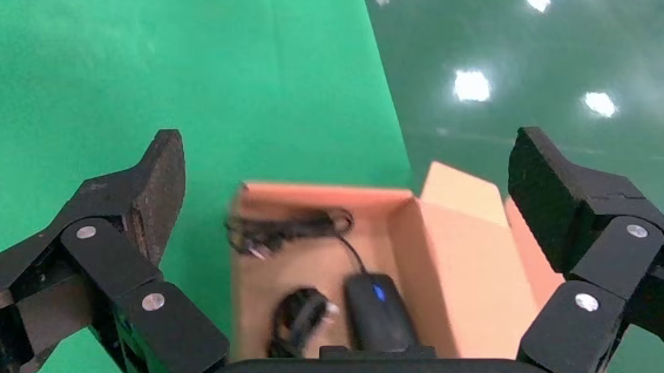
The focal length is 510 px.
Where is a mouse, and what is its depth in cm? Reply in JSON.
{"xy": [381, 313], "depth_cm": 45.2}
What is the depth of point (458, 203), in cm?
56.4
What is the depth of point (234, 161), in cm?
50.8
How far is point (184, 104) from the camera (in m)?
0.525
